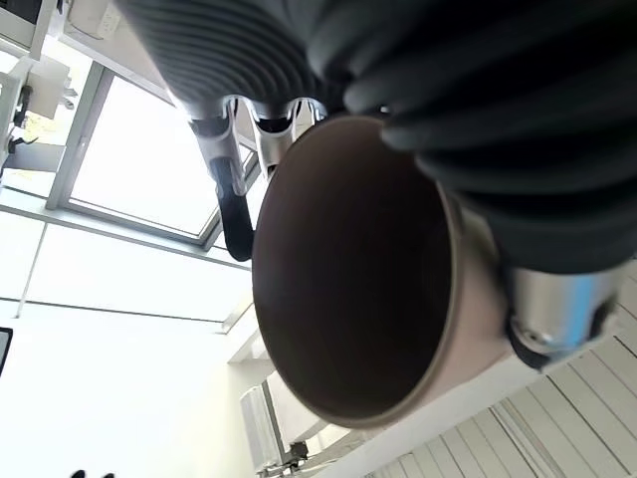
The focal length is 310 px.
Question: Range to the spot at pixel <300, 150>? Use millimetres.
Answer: Approximately 107 mm.

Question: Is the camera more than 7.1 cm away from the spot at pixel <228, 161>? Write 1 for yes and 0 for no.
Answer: 1

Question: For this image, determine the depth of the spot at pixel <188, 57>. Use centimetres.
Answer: Approximately 8.2 cm.

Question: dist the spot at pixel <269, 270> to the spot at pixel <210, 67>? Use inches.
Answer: Approximately 2.9 in.

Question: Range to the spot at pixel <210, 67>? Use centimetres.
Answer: Approximately 8.6 cm.

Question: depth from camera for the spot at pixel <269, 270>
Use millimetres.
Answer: Approximately 129 mm.

